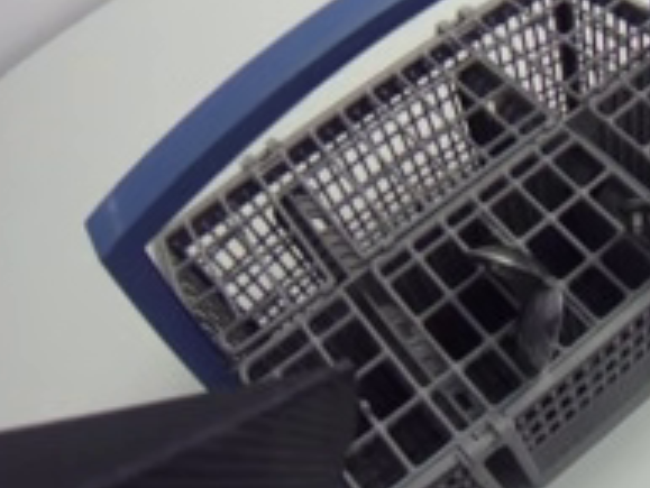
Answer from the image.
- Is the camera more than 3 inches away from the spot at pixel 210,173?
[a] No [b] Yes
- b
- Need the closer of the spot at pixel 557,419 and the spot at pixel 156,116 to the camera.
[a] the spot at pixel 557,419 [b] the spot at pixel 156,116
- a
- what depth is the spot at pixel 25,415 at
[a] 8.0 inches [b] 5.4 inches [c] 17.4 inches [d] 11.8 inches
- c
- 20 inches — is the spot at pixel 392,18 closer than that to the camera?
[a] No [b] Yes
- b
- I want to know how far the spot at pixel 500,79 is from the camera.
[a] 6.2 inches [b] 21.4 inches [c] 11.5 inches
- c
- So how far away from us is the spot at pixel 328,307 in this picture?
[a] 5.2 inches [b] 10.4 inches
- b
